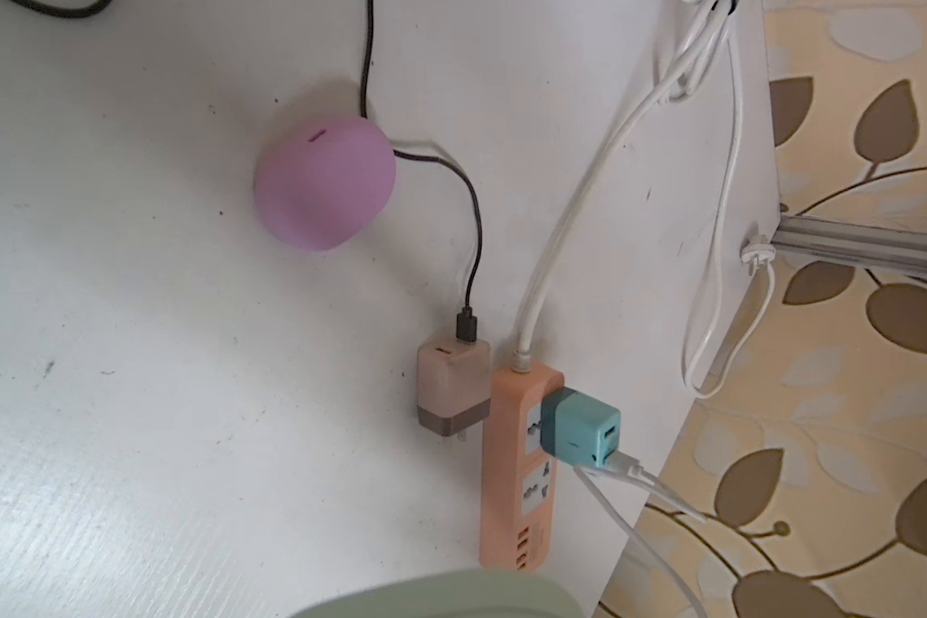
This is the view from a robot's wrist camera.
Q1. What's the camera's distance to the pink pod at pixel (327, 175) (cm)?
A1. 20.8 cm.

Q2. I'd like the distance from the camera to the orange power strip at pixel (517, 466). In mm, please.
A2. 362 mm.

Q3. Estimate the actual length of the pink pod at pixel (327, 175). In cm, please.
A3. 5.9 cm.

